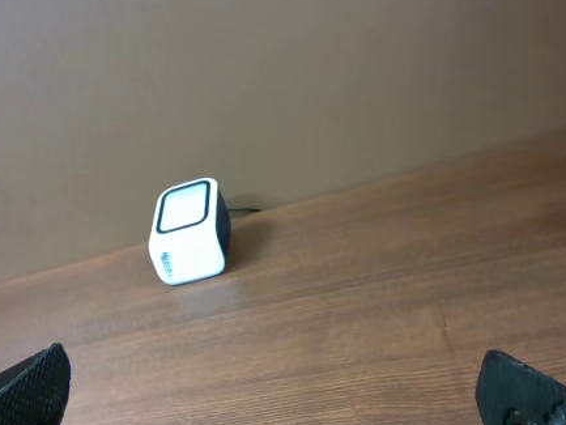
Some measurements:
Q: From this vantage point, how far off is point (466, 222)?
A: Depth: 458mm.
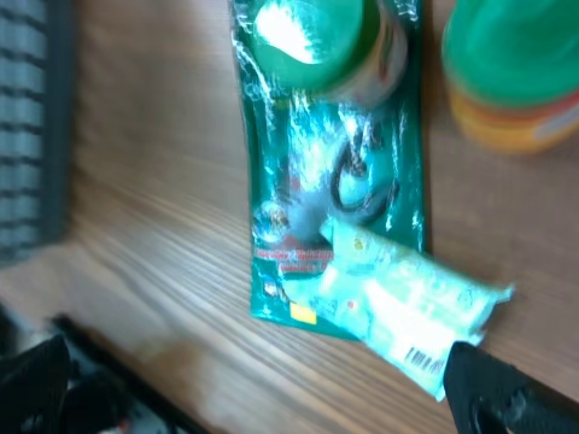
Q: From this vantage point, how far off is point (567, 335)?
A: Depth: 241mm.
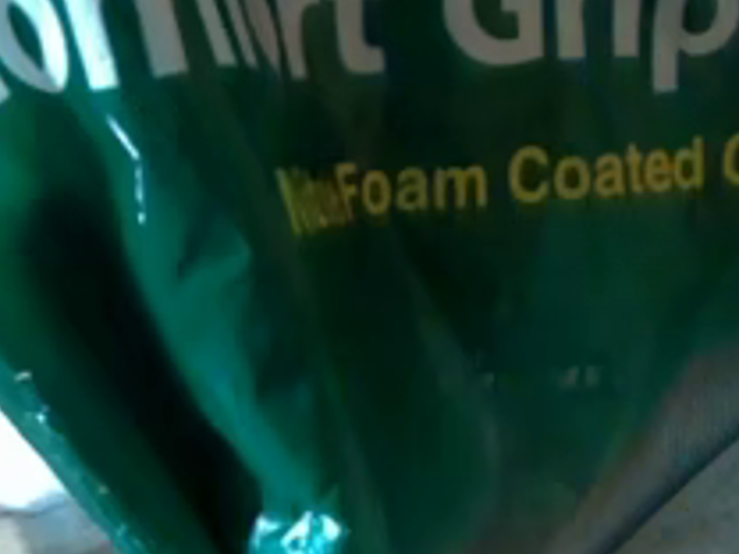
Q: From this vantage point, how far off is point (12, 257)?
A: Depth: 80mm.
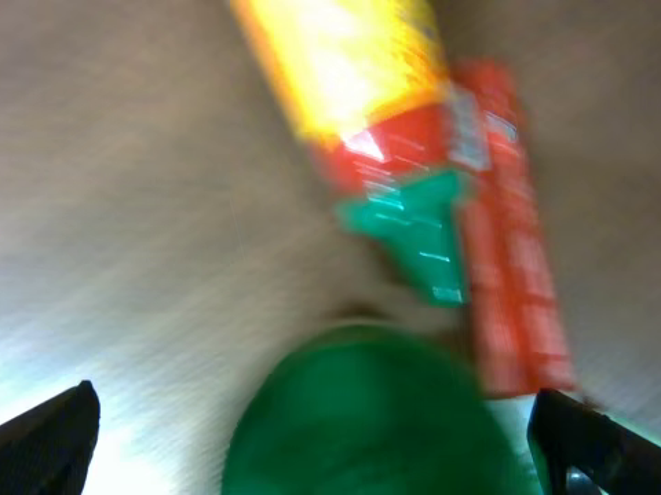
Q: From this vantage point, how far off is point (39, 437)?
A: Depth: 73mm.
